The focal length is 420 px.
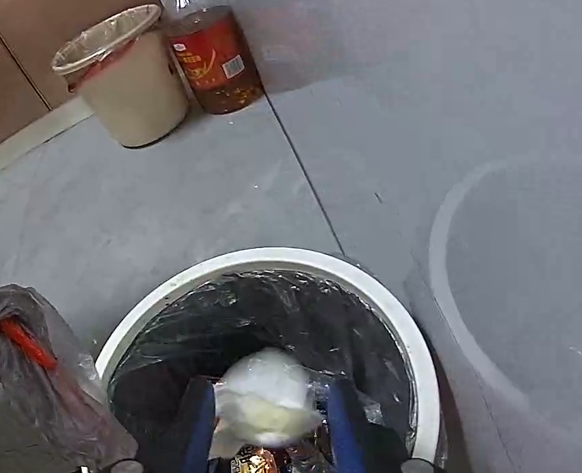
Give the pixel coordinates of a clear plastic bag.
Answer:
(40, 377)

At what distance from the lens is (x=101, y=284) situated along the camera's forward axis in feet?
2.348

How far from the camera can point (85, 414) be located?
0.455 feet

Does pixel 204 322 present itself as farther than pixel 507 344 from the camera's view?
Yes

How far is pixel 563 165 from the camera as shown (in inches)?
3.03

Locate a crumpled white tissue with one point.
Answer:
[265, 398]

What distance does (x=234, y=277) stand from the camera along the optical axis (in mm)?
325

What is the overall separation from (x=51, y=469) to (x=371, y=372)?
54.2 cm

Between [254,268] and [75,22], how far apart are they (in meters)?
1.036

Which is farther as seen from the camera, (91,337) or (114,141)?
(114,141)

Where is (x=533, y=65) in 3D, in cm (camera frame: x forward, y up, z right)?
(7.4, 3.8, 5.1)

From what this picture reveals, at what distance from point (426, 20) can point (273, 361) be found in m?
0.308

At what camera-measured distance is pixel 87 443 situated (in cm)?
13.4

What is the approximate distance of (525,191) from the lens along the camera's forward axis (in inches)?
3.83

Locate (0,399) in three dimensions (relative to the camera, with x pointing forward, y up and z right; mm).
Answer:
(605, -290, -546)

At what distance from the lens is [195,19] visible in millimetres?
793

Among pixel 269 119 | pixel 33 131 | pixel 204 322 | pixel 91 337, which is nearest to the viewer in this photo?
pixel 204 322

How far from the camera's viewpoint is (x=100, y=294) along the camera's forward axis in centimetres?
70.4

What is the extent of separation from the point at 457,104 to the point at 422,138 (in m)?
0.040
